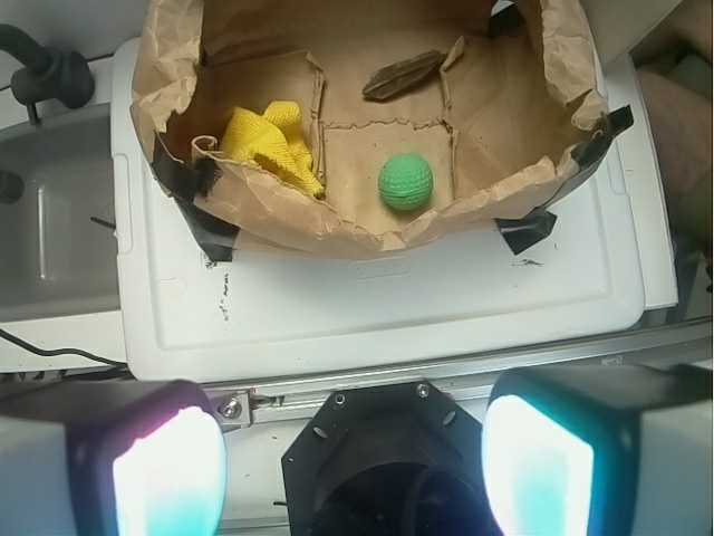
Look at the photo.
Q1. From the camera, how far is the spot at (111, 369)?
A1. about 293 mm

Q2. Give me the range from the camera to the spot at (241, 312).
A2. about 281 mm

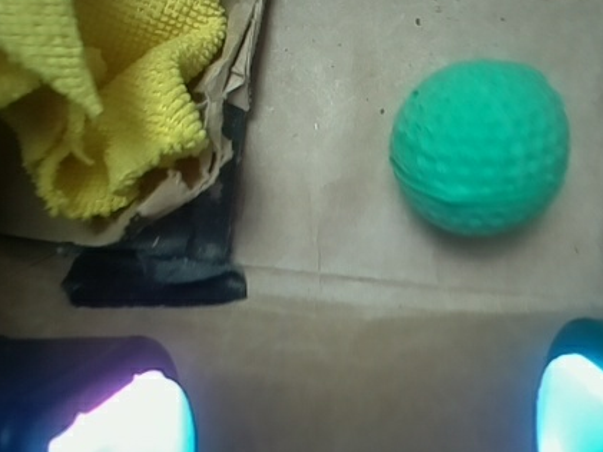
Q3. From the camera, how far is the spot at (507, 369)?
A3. about 109 mm

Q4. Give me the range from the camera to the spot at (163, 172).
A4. about 104 mm

